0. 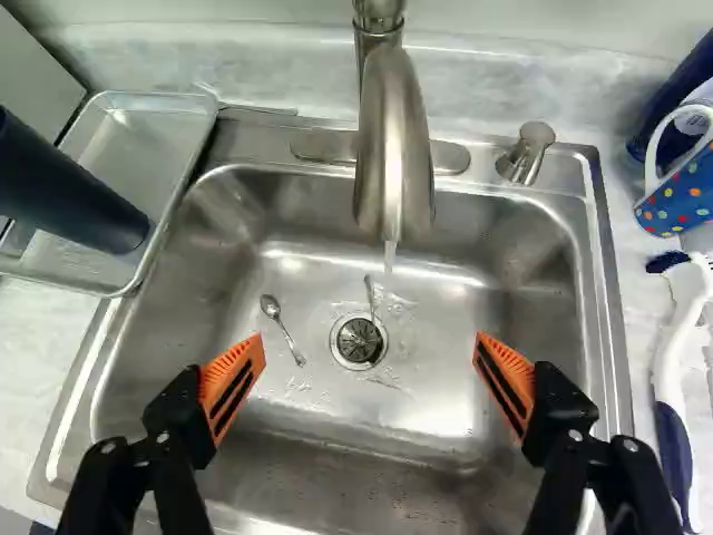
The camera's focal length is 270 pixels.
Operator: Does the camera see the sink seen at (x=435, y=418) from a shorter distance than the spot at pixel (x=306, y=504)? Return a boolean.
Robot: false
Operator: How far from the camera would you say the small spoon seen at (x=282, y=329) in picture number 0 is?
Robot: 52.7cm
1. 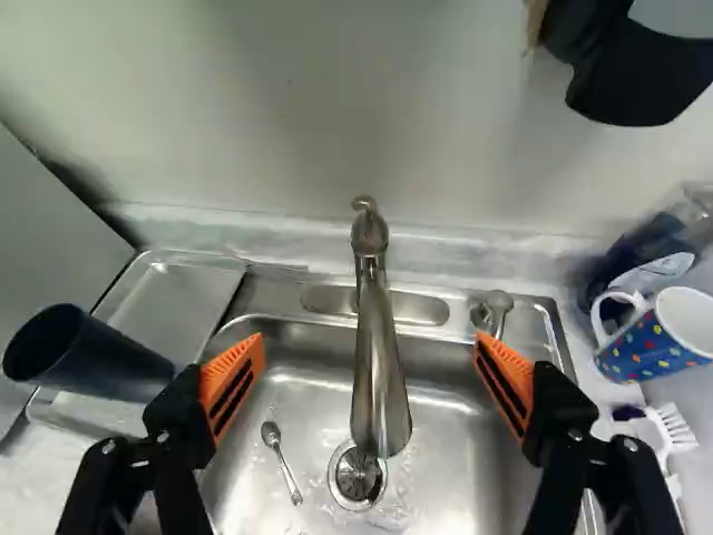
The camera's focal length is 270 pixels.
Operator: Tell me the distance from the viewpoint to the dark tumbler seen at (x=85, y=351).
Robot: 28.0cm
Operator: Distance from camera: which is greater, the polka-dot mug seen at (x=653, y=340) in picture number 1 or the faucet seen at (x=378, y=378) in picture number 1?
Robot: the polka-dot mug
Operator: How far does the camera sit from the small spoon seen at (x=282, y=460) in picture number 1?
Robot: 52.4cm
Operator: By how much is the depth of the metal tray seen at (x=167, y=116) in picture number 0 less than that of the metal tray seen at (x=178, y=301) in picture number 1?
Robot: 6.9cm
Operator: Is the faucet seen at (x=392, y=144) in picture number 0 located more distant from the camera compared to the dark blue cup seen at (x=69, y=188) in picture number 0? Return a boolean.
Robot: false
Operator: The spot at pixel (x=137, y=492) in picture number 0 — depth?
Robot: 10.5cm
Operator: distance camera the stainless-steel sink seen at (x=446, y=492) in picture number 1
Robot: 48.2cm
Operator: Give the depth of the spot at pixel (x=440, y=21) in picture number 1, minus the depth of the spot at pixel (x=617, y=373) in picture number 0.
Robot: -4.0cm
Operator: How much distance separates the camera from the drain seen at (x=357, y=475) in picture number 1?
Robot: 50.9cm
